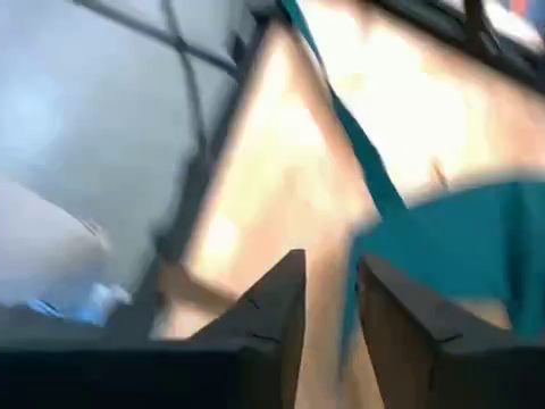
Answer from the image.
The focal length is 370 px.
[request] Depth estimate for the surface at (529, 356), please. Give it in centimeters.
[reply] 3.7 cm
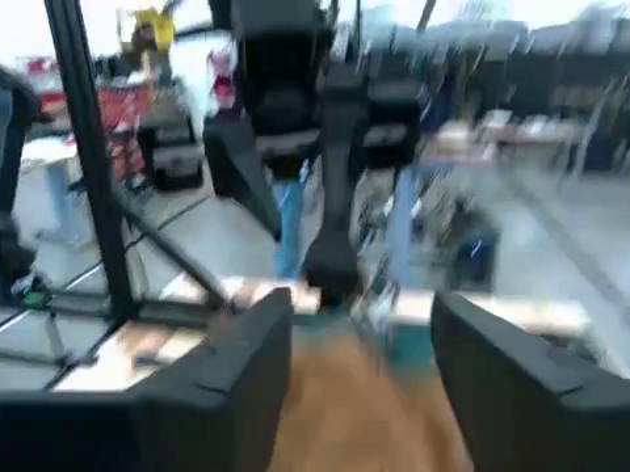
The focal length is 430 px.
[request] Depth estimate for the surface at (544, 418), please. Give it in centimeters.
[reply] 6.1 cm
